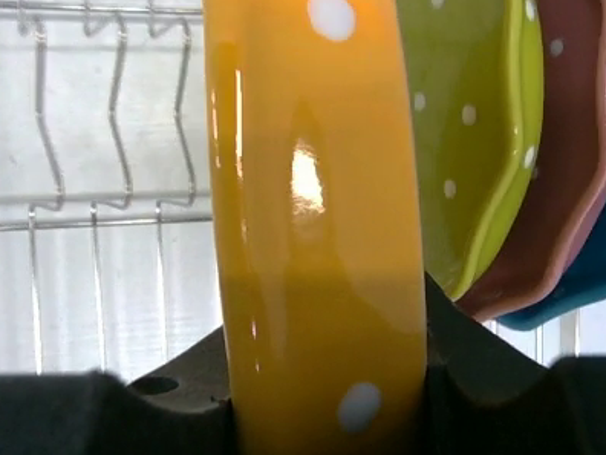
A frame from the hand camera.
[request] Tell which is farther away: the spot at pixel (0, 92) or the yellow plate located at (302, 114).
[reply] the spot at pixel (0, 92)
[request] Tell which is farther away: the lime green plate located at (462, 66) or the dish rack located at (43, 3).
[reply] the dish rack
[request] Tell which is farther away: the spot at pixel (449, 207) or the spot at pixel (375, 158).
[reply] the spot at pixel (449, 207)
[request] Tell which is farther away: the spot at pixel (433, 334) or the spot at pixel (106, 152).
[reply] the spot at pixel (106, 152)
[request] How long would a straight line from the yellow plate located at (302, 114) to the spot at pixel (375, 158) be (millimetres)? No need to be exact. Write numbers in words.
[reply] eleven millimetres
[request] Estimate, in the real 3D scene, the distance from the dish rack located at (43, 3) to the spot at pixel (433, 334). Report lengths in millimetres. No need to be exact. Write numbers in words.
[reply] three hundred four millimetres
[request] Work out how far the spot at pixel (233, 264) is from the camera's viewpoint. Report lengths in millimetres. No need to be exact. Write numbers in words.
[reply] seventy-one millimetres
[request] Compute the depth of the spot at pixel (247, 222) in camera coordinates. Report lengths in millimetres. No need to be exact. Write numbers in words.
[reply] seventy millimetres
